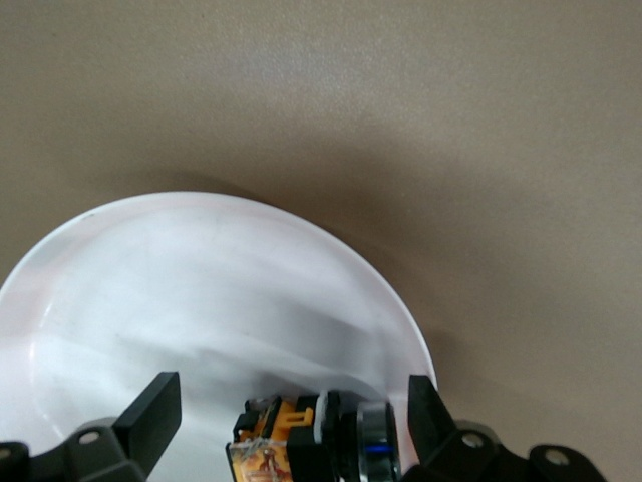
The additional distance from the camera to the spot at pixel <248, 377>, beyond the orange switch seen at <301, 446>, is 0.03 metres.
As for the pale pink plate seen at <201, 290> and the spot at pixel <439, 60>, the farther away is the pale pink plate seen at <201, 290>.
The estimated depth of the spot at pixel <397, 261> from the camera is 0.15 metres.
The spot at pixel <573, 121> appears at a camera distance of 0.14 metres.
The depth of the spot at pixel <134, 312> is 0.16 metres.
